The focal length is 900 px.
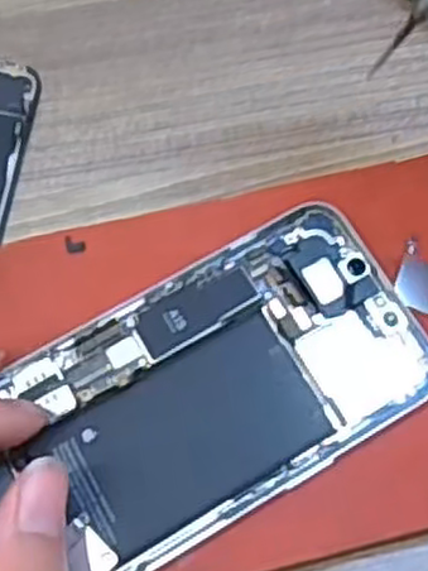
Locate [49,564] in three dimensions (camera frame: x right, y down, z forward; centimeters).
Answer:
(-4.1, 6.9, 23.1)

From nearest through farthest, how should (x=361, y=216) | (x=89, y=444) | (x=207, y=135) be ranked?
(x=89, y=444) → (x=361, y=216) → (x=207, y=135)

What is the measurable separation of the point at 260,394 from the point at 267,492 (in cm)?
2.8

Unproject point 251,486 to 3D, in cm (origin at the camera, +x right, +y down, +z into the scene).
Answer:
(1.1, 5.8, 26.7)

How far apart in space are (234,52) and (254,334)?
0.14 metres

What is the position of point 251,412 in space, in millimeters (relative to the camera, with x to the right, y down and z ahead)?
(11, 38, 274)

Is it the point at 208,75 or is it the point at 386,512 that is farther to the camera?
the point at 208,75

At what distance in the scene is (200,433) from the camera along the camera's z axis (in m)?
0.27

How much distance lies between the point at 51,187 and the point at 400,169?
5.14 inches

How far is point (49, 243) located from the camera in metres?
0.29

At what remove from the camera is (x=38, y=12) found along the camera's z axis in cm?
36.1

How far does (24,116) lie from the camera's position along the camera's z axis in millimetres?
342

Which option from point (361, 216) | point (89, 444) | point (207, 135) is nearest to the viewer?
point (89, 444)

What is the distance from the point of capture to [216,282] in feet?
0.93

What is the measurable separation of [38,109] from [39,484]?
0.17 m

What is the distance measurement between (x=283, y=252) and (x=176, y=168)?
7.7 centimetres

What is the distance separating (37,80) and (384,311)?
16.8 cm

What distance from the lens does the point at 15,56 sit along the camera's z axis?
353mm

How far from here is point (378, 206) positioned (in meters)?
0.30

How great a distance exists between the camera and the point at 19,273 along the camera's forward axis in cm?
28.8

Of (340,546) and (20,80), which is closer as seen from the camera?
(340,546)

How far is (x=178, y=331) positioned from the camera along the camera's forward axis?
277 millimetres

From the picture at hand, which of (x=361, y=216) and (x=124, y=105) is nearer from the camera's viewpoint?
(x=361, y=216)
